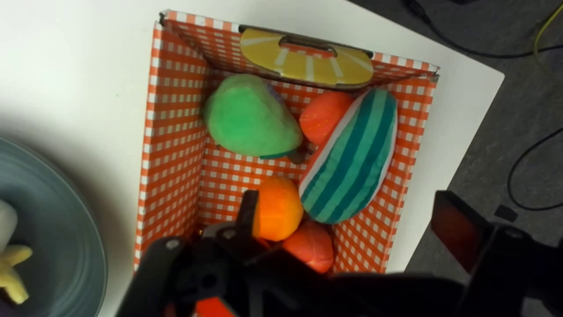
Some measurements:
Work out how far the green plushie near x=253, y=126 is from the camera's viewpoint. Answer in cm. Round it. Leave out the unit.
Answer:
24
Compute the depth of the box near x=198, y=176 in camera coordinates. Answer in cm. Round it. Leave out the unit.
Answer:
30
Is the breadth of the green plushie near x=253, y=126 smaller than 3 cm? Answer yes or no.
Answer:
no
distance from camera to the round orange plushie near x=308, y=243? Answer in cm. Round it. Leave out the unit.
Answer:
29
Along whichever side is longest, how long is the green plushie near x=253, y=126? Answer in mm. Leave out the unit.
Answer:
82
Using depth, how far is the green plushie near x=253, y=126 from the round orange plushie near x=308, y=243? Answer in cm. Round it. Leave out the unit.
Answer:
12
